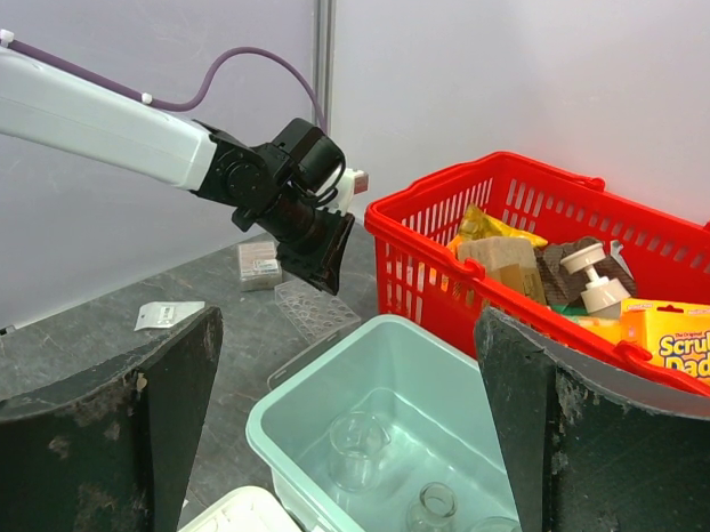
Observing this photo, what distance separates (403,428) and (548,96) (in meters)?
0.493

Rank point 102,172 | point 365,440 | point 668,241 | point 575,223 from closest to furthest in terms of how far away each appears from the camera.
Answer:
1. point 365,440
2. point 668,241
3. point 575,223
4. point 102,172

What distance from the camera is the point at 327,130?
95.8 cm

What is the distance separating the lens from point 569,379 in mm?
88

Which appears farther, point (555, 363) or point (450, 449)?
point (450, 449)

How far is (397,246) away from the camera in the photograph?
47.4 centimetres

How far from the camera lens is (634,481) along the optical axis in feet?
0.223

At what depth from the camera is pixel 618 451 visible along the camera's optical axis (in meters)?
0.072

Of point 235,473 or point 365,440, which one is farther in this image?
point 365,440

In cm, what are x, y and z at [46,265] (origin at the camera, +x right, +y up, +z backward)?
(-49.3, 0.1, -70.5)

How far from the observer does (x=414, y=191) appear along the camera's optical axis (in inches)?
21.55

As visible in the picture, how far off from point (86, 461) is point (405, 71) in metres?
0.804

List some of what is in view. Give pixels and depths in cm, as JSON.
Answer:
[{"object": "pale green bin", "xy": [311, 389], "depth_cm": 43.3}]

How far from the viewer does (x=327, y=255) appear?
0.541 m

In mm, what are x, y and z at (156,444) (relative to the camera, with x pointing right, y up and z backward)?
(-45, -41, -101)

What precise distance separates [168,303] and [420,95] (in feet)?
1.786

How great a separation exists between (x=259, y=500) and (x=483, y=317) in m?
0.408

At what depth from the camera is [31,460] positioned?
0.062m
